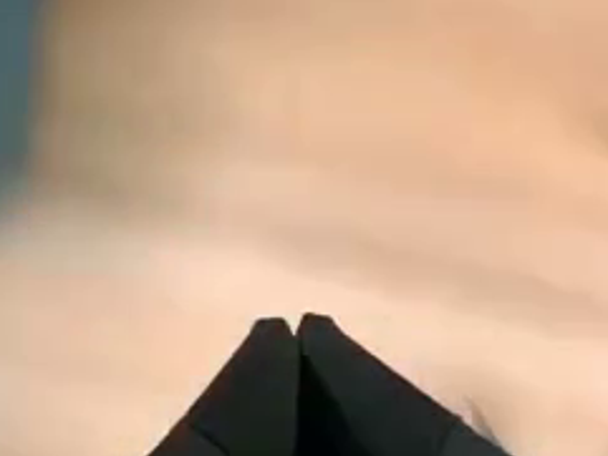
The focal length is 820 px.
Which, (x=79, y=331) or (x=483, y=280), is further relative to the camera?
(x=79, y=331)

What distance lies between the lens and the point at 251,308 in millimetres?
244

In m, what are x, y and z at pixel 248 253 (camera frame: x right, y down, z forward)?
(-0.017, 0.007, 0.242)

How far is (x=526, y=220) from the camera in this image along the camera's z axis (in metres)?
0.23

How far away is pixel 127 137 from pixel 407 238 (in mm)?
89

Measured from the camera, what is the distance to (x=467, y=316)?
232mm

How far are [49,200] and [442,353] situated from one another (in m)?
0.13

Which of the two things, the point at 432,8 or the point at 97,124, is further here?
the point at 97,124

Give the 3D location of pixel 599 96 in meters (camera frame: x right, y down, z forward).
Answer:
(0.076, -0.034, 0.219)

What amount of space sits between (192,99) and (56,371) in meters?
0.10

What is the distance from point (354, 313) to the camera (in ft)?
0.78

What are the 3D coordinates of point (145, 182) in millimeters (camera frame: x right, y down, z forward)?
(-49, -14, 245)

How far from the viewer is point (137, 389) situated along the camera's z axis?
25.3 centimetres

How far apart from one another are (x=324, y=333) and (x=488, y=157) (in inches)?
5.40

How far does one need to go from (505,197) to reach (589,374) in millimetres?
52

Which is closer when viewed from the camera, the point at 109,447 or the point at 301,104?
the point at 301,104

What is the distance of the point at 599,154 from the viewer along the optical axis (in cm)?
22.1

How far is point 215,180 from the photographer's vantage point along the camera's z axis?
241mm

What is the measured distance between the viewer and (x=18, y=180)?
25.2 cm

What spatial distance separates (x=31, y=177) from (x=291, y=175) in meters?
0.08

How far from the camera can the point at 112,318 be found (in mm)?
252
